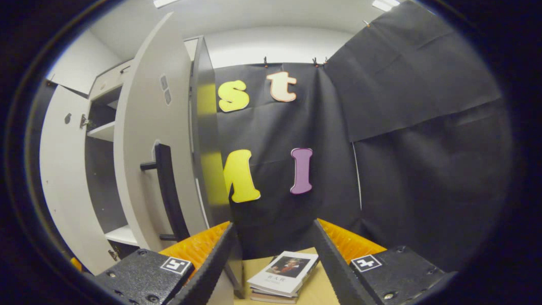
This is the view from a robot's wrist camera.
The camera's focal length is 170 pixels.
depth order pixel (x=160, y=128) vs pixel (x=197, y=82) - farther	pixel (x=197, y=82)
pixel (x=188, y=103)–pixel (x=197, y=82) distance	79 millimetres
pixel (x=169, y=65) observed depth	213 millimetres
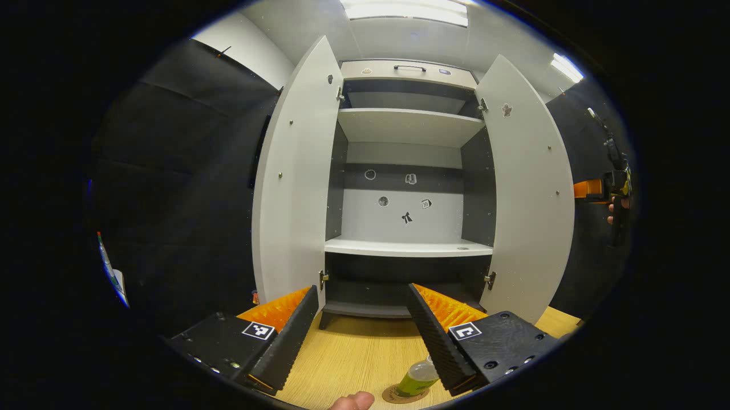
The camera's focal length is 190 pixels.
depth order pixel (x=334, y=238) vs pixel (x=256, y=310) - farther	pixel (x=334, y=238)
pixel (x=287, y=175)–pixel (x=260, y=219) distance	91 millimetres
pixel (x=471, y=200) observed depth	565 millimetres
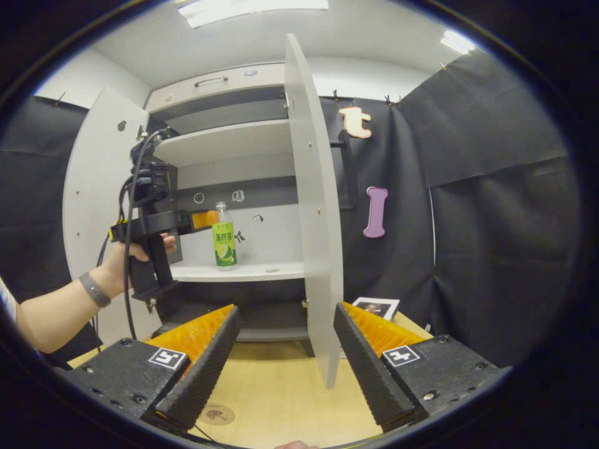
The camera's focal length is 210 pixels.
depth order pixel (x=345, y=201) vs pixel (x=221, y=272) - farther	pixel (x=345, y=201)
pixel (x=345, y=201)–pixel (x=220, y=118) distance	689 millimetres
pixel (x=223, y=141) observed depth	521 millimetres
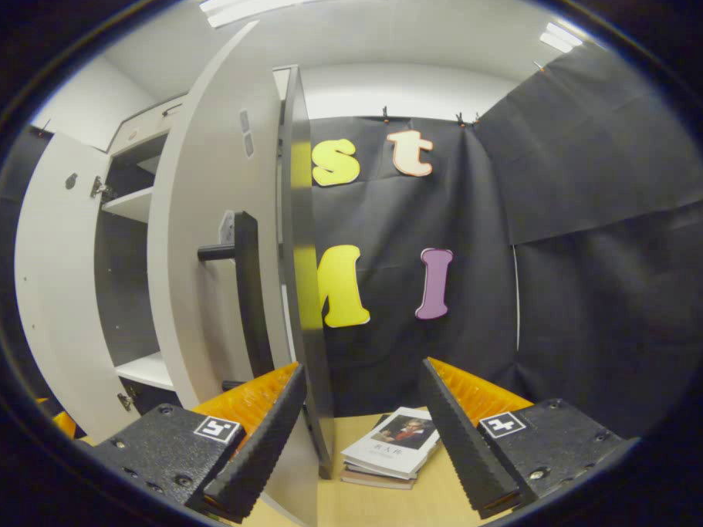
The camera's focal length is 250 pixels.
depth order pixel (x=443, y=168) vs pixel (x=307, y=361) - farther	pixel (x=443, y=168)
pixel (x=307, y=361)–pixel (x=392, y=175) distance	802 millimetres
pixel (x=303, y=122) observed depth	501 millimetres
